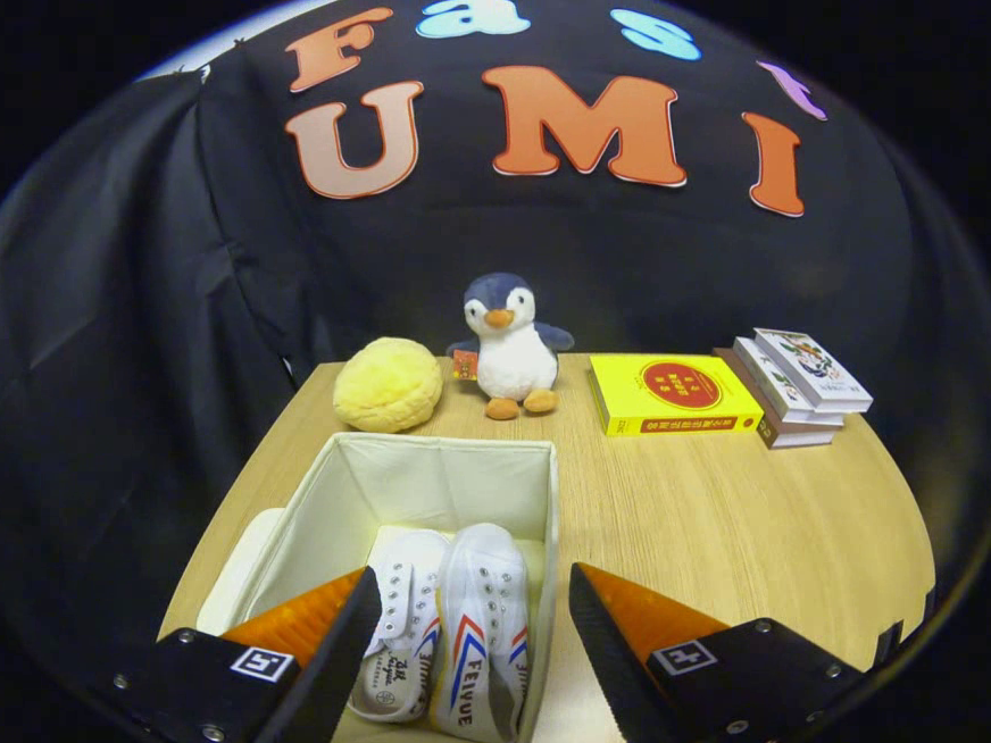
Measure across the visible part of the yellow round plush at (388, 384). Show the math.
Real size ≈ 16.2 cm
Opposite edges: (334, 382), (443, 388)
Size in pixels = sqrt((443 - 334)^2 + (388 - 382)^2) = 109 px
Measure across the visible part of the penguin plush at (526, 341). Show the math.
Real size ≈ 13.9 cm
Opposite edges: (476, 351), (569, 333)
Size in pixels = sqrt((569 - 476)^2 + (351 - 333)^2) = 95 px
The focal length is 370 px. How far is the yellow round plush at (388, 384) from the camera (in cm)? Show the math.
Distance from the camera = focal length * real size / size in pixels = 370 * 16.2 / 109 = 55.0 cm
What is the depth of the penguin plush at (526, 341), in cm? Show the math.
Distance from the camera = focal length * real size / size in pixels = 370 * 13.9 / 95 = 54.1 cm
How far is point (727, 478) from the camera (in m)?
0.414
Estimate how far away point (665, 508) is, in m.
0.396
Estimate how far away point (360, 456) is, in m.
0.329
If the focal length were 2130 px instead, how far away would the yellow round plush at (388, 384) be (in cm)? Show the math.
Distance from the camera = focal length * real size / size in pixels = 2130 * 16.2 / 109 = 316.6 cm
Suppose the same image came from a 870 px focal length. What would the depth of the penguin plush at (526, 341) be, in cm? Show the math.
Distance from the camera = focal length * real size / size in pixels = 870 * 13.9 / 95 = 127.3 cm
